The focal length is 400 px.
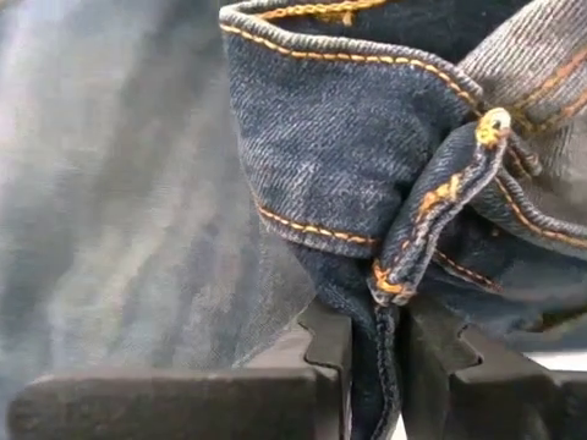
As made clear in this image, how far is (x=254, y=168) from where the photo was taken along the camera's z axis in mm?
92

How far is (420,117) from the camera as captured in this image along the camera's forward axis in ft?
0.28

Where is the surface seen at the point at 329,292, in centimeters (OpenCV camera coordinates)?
(0.8, 1.5, 8.4)

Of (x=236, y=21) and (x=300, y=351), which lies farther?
(x=236, y=21)

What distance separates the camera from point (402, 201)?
86 mm

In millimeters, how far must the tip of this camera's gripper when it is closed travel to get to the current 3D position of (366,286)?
23

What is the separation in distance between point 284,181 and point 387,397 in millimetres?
52

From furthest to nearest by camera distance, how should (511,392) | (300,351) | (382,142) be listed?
(382,142), (300,351), (511,392)

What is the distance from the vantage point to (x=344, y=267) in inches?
3.40

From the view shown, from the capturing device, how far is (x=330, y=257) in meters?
0.09

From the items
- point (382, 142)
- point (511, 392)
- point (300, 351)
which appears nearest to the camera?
point (511, 392)

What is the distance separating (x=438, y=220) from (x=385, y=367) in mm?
33

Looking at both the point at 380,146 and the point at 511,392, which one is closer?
the point at 511,392

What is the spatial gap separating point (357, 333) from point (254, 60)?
0.210 ft

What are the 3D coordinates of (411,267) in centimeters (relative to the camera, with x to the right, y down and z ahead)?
(2.4, 1.0, 8.0)

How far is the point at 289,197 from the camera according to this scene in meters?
0.09

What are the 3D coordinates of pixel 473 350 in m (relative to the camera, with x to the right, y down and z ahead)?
(0.029, 0.021, 0.061)

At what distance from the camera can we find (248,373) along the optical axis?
3.5 centimetres

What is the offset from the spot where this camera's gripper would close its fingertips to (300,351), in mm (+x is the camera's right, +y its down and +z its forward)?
(-19, 2, -44)

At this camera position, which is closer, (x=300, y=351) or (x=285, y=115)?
(x=300, y=351)

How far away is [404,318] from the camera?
81 millimetres

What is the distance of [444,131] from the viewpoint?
0.284 feet

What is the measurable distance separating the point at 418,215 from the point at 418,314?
0.065ft

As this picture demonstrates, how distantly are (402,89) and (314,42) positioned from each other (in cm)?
2.2

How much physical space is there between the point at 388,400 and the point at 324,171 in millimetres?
52
